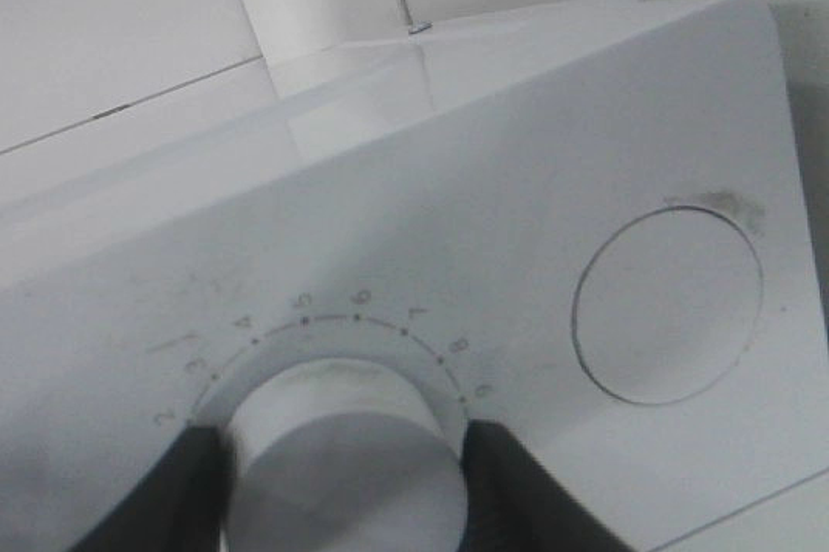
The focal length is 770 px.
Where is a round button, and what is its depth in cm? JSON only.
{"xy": [667, 305], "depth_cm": 13.3}
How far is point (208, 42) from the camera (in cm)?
53.5
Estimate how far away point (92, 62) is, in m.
0.521
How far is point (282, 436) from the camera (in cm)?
10.7
